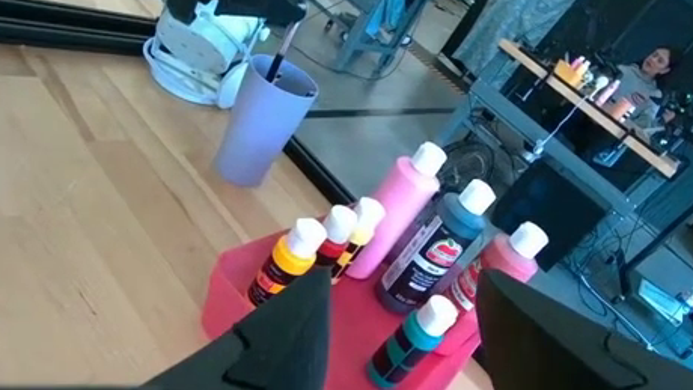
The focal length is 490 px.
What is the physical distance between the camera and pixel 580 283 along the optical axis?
9.272 ft

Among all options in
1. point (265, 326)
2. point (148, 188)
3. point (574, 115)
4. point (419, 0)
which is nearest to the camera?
point (265, 326)

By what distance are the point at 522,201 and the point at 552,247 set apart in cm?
31.6

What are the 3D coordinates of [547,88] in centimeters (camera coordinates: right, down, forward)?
(119.7, -63.5, 287.2)

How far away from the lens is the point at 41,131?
465mm

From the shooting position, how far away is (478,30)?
187.13 inches

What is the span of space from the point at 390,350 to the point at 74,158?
33.5 centimetres

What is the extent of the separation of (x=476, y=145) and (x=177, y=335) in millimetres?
3074

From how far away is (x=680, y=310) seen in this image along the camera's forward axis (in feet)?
9.454

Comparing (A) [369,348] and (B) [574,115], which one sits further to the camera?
(B) [574,115]

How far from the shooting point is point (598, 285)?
2882 millimetres

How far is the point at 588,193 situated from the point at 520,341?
2865 millimetres

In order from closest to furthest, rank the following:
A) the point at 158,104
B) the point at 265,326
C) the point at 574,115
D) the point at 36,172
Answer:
the point at 265,326 → the point at 36,172 → the point at 158,104 → the point at 574,115

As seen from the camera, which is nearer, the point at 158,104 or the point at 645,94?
the point at 158,104

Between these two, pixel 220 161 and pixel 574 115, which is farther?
pixel 574 115

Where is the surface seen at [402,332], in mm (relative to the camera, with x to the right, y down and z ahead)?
(47, 114, 404)

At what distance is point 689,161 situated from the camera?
2.948 meters

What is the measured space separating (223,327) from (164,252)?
103mm

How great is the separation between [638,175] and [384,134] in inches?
61.09

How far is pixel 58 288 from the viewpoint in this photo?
354mm

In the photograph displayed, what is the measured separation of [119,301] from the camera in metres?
0.372

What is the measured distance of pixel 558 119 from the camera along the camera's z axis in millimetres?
2906

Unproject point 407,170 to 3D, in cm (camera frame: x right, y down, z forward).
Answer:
(5.8, -2.3, 46.2)
